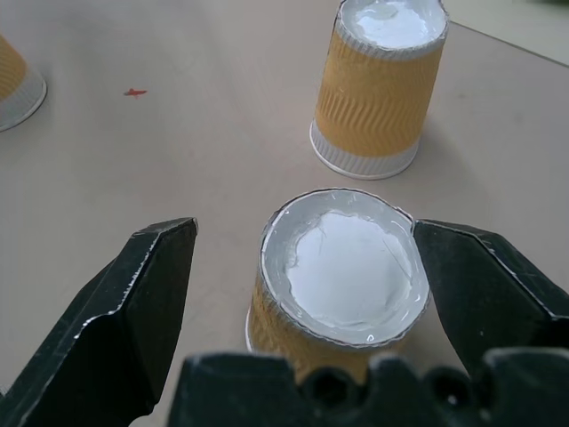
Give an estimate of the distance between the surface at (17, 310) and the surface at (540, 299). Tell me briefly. Around 220 mm, point to point.
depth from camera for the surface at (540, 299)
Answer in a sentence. Its depth is about 60 mm.
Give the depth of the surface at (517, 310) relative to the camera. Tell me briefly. Somewhere near 63 mm.
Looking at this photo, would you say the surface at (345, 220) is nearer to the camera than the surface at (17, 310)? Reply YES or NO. YES
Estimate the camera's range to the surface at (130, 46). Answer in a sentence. It's 294 mm away.
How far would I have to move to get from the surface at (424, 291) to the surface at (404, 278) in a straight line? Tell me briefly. About 7 mm.
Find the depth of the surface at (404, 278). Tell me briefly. About 107 mm.
